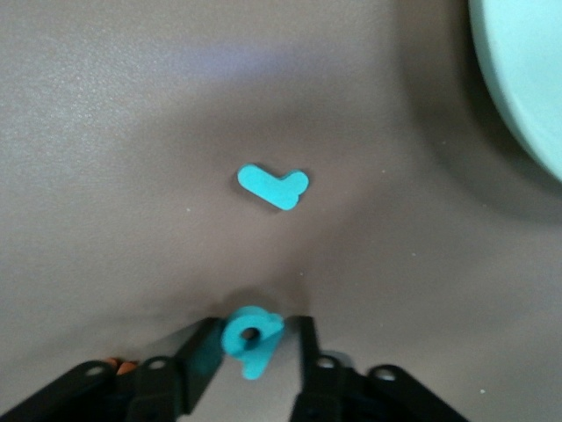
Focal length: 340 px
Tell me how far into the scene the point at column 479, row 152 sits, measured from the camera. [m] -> ~0.146 m
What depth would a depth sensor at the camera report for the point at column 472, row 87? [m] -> ~0.138 m
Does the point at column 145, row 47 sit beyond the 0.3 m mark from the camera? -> no
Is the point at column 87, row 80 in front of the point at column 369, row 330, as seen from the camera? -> yes
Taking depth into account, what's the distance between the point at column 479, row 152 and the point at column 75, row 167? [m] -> ~0.165 m
